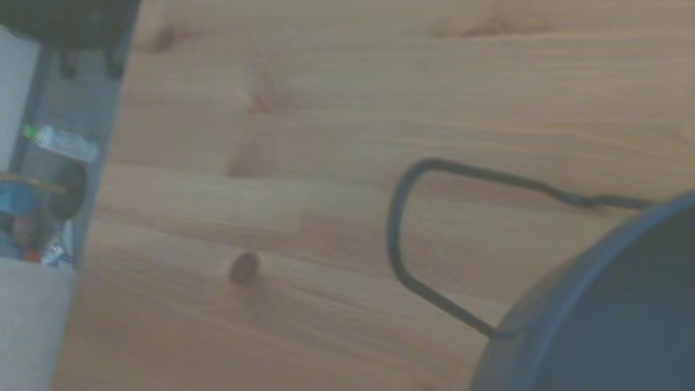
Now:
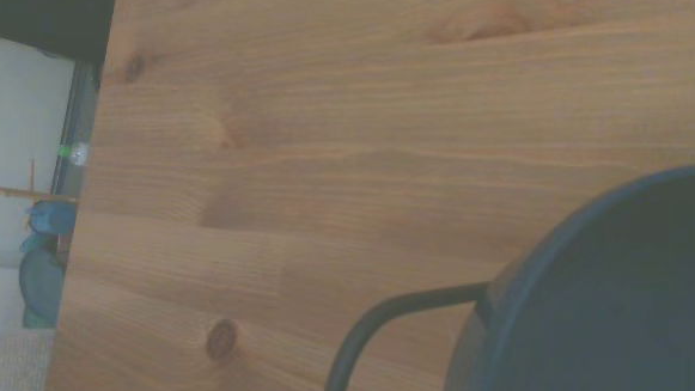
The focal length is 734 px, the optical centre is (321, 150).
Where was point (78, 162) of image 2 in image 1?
[43, 144]
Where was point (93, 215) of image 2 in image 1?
[121, 168]
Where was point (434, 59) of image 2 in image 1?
[435, 48]
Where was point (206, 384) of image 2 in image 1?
[227, 302]
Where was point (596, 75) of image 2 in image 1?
[557, 65]
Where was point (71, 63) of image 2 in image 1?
[38, 46]
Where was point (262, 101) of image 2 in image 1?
[286, 76]
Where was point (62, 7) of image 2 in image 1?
out of view
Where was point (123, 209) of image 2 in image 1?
[151, 163]
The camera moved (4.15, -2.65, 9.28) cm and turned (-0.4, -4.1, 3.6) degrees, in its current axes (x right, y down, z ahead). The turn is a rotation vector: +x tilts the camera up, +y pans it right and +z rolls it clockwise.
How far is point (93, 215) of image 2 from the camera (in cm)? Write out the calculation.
In image 1: (121, 168)
Lens distortion: small
Corrected for the turn = (121, 168) rotated by (0.4, 4.1, -3.6) degrees = (178, 173)
Disparity in x = 178 - 93 = 85 px
Pixels from centre = 178 - 321 = -143 px
Depth = (focal length × move right - pixels from centre × move ahead) / disparity = (734 × 4.15 - (-143) × 9.28) / 85 = (3046.1 - (-1327.04)) / 85 = 4373.14 / 85 = 51.4 cm
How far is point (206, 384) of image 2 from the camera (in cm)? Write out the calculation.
In image 1: (227, 302)
Lens distortion: small
Corrected for the turn = (227, 302) rotated by (0.4, 4.1, -3.6) degrees = (290, 300)
Disparity in x = 290 - 206 = 84 px
Pixels from centre = 290 - 321 = -31 px
Depth = (focal length × move right - pixels from centre × move ahead) / disparity = (734 × 4.15 - (-31) × 9.28) / 84 = (3046.1 - (-287.68)) / 84 = 3333.78 / 84 = 39.7 cm
